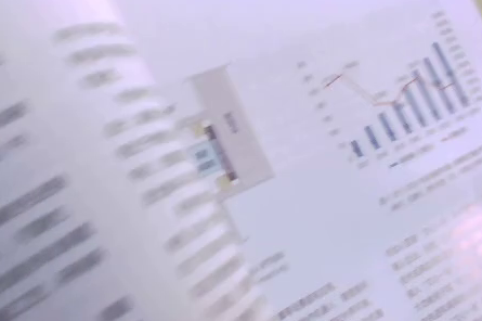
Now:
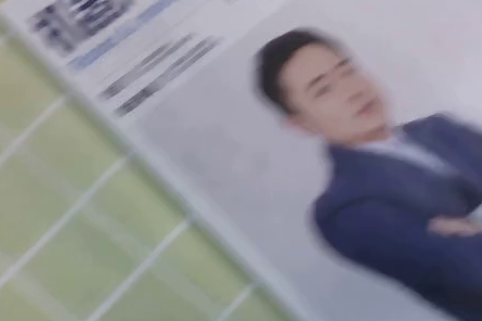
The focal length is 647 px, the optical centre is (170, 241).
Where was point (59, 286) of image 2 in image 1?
out of view
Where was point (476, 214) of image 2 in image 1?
out of view
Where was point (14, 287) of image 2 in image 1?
out of view
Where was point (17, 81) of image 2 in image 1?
out of view
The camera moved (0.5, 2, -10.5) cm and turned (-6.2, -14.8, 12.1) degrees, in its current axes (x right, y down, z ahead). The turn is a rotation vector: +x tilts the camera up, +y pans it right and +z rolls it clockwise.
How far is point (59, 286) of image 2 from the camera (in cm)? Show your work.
Match in image 1: out of view, so can't triangulate
Depth: about 28.7 cm
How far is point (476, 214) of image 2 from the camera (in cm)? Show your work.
Match in image 1: out of view, so can't triangulate
Depth: about 30.0 cm
